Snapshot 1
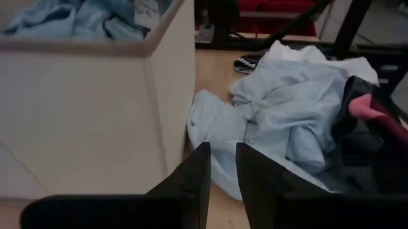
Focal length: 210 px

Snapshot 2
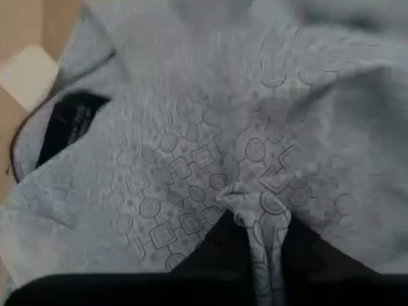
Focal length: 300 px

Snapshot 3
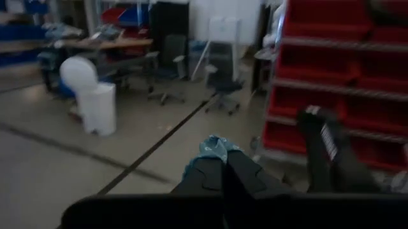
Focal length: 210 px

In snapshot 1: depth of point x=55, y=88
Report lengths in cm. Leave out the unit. 12.8
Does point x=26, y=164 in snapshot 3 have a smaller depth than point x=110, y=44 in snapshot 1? Nope.
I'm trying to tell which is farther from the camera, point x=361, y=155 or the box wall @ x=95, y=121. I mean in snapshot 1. point x=361, y=155
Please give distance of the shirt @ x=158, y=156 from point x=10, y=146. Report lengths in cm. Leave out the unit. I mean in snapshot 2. 10.9
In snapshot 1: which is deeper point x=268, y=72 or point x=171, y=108 point x=268, y=72
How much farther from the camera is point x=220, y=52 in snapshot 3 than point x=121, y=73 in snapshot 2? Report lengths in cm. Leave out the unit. 396.9
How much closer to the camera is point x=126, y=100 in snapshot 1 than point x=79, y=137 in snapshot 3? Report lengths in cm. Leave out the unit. 248.8
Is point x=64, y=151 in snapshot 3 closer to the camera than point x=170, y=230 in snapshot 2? Nope.
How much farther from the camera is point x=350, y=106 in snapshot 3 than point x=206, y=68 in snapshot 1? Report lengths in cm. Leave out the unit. 122.2
